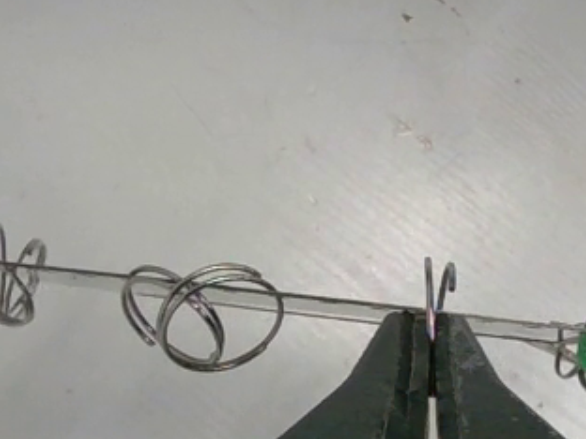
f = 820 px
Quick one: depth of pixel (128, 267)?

36 centimetres.

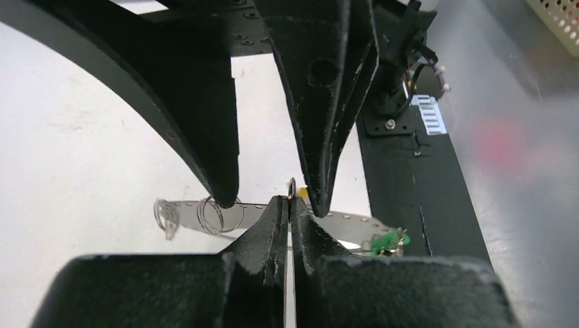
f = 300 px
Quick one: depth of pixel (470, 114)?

43 centimetres.

